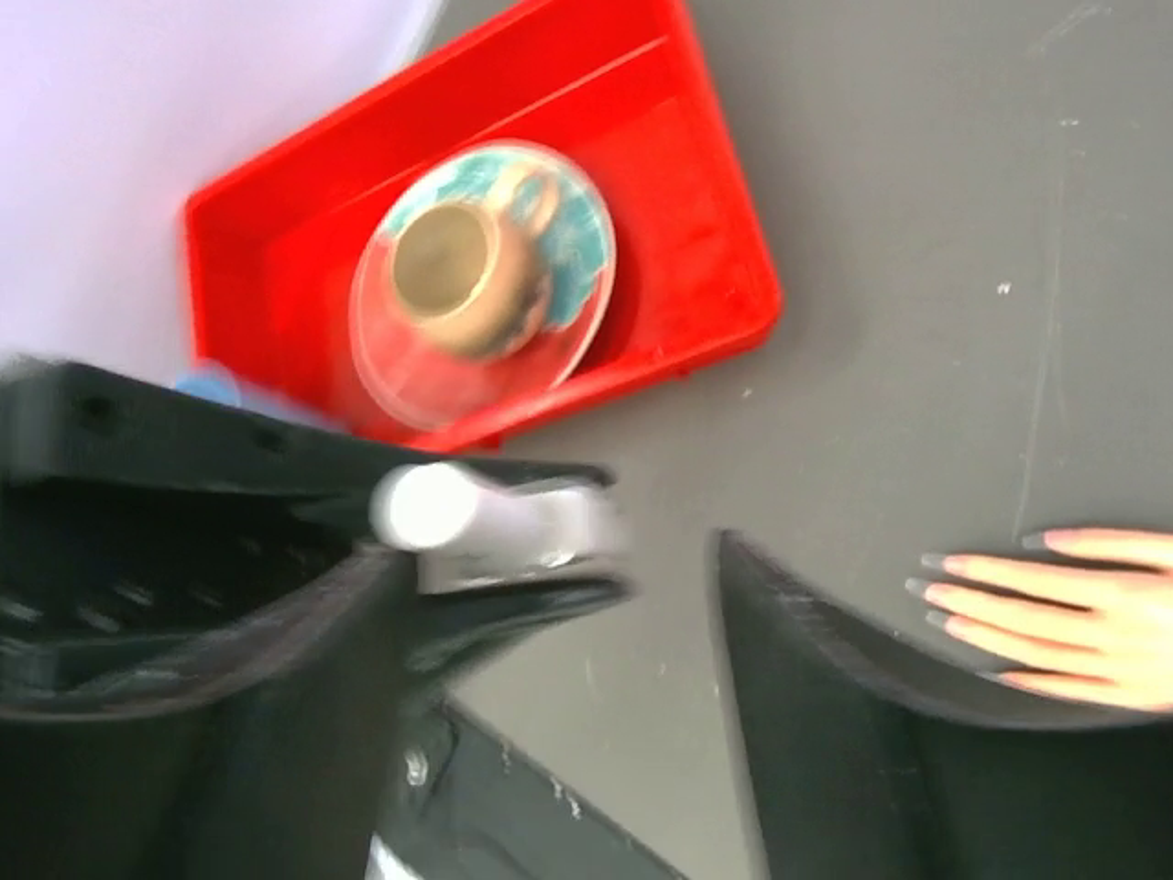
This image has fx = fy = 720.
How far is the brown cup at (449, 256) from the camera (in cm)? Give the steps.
Physical size ≈ 10.0 cm
Edges: (394, 251), (545, 265)
Apparent size = √((545 - 394)² + (265 - 251)²) = 152 px
Depth = focal length × physical size / apparent size = 720 × 10.0 / 152 = 47.4 cm
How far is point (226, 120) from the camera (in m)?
0.599
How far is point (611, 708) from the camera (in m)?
0.467
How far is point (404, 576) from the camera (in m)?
0.133
